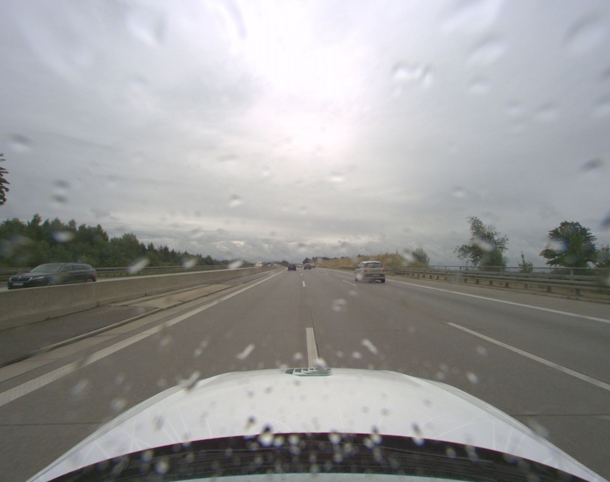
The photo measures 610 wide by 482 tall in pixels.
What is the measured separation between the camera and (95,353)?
15.9 feet

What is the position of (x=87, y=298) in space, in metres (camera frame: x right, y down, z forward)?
(-7.09, 1.85, 9.12)

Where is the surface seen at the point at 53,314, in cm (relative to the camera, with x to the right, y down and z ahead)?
(-698, 202, 775)

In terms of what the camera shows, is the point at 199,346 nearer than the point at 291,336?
Yes

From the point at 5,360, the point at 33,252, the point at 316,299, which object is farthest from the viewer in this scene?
the point at 33,252

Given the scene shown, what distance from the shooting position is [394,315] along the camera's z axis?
790 centimetres

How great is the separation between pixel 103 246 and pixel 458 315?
79444mm

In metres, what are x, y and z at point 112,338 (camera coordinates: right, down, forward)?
(-4.07, 2.04, 5.86)

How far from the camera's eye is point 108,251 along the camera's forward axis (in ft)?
217

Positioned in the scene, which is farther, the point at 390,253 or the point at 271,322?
the point at 390,253

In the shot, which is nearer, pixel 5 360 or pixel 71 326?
pixel 5 360

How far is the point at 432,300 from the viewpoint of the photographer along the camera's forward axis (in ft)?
36.6

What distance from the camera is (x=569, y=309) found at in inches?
343

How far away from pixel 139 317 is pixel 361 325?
637 centimetres

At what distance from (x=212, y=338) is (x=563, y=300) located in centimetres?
1268

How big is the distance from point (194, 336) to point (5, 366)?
111 inches

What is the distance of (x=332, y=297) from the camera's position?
41.3 ft

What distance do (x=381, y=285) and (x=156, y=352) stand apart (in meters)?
15.9

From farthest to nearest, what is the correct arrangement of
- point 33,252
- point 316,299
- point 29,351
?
point 33,252 > point 316,299 > point 29,351

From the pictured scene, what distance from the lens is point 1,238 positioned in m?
49.8

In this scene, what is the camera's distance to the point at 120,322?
7.52 metres

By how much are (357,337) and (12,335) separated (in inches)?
294

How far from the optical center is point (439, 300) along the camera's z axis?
11.1 meters
